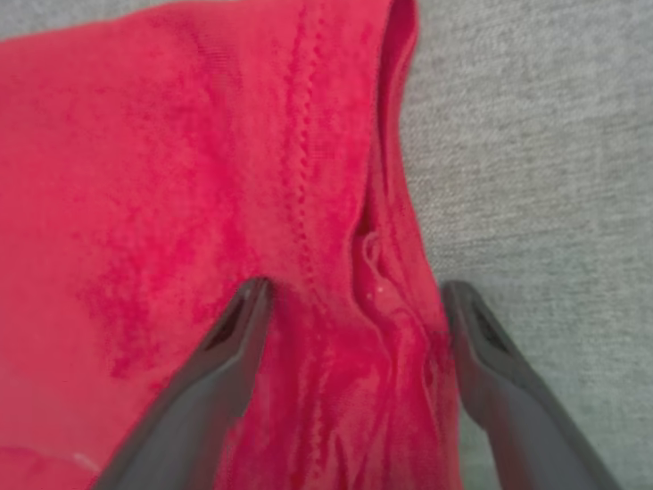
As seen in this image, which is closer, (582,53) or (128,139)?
(582,53)

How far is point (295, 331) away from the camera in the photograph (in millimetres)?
98

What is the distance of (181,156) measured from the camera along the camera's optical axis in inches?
4.01

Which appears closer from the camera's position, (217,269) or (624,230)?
(624,230)

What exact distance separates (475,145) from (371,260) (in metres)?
0.030

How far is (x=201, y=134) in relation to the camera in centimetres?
9.9

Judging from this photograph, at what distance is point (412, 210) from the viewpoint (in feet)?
0.290

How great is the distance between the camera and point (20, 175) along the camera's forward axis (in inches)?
4.50

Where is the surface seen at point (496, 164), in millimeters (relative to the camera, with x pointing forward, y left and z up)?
(83, -32, 15)

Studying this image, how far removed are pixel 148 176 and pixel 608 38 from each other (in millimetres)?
99

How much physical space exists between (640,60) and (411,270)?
5.5 centimetres

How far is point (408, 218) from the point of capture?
0.088m

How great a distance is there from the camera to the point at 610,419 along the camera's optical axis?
84 millimetres

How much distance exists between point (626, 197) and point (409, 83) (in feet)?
0.149

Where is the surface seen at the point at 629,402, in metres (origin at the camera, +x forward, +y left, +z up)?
(0.083, -0.059, -0.031)

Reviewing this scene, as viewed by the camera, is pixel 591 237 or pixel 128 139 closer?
pixel 591 237

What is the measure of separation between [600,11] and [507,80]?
1.9 cm

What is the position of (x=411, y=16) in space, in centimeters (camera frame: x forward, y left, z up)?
(8.2, -1.6, 4.3)

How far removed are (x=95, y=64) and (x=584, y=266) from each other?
11.3cm

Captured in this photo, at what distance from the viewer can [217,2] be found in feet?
0.309

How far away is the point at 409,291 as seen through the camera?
0.090 m
